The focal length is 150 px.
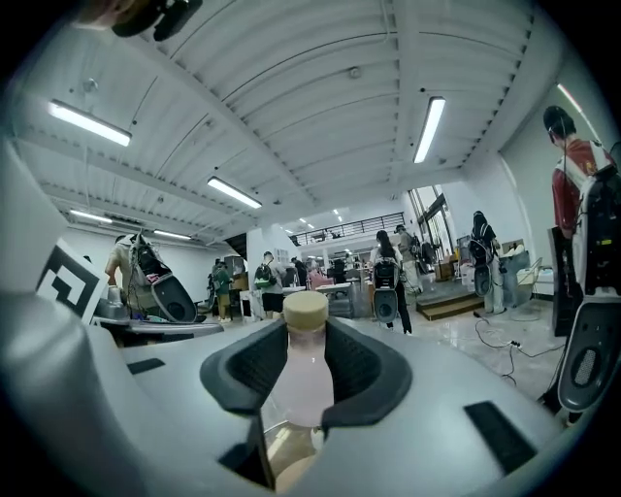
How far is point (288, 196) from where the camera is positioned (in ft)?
10.328

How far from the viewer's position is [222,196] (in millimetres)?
2705

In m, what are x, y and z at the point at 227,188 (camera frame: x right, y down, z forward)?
(-1.296, -0.880, 2.041)

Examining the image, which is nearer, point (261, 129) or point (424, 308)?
point (261, 129)

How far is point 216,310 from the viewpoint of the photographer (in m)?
3.855

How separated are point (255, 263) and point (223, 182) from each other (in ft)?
8.352

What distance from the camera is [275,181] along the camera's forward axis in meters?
2.538

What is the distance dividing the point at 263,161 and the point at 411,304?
3.951 m

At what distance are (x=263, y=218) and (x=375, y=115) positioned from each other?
3496 millimetres

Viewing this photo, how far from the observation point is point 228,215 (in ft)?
10.551

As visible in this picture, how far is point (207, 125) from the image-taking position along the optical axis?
119.7cm

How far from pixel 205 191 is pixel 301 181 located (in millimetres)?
1915

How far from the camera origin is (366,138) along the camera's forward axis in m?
1.750

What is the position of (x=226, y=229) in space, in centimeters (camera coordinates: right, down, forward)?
(-271.6, -48.9, 437.2)

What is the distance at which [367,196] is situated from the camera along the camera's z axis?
314.1 centimetres

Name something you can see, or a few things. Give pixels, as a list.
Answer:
- small container (303, 368)

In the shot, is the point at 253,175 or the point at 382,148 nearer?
the point at 382,148

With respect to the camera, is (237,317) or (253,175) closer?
(253,175)
